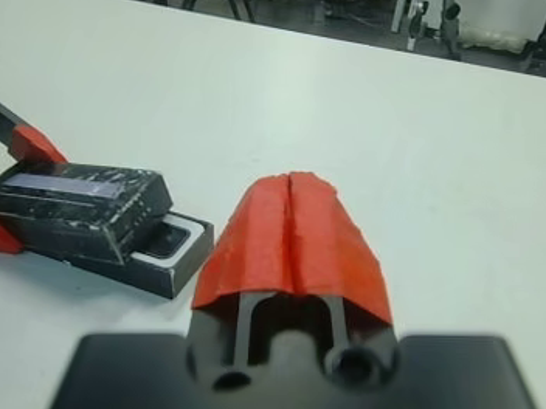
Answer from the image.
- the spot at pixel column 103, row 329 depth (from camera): 23.4 centimetres
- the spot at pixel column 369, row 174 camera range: 37.8 centimetres
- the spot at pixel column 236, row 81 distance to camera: 52.7 centimetres
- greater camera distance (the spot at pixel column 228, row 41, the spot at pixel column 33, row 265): the spot at pixel column 228, row 41
